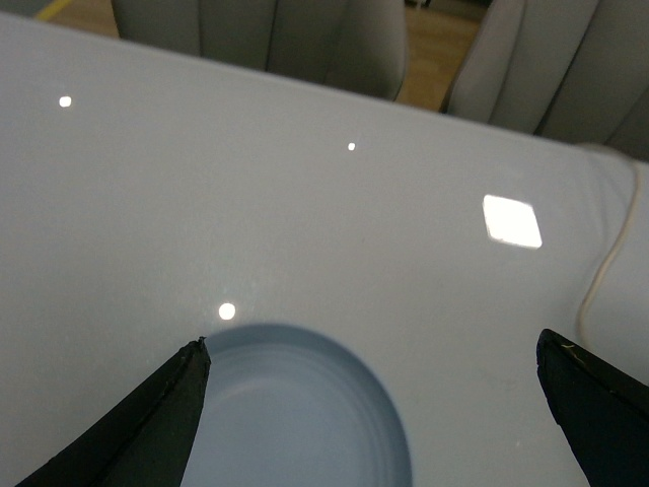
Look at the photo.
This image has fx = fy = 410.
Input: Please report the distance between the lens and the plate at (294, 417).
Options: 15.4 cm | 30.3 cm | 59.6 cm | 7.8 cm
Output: 30.3 cm
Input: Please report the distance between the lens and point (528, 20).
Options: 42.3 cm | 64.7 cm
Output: 64.7 cm
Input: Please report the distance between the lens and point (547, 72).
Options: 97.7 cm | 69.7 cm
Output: 69.7 cm
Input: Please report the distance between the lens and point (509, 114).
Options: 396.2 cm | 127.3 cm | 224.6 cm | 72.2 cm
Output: 72.2 cm
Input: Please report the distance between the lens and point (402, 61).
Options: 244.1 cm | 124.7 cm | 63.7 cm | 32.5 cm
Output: 63.7 cm
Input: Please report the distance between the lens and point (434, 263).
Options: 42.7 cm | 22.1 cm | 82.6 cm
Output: 42.7 cm
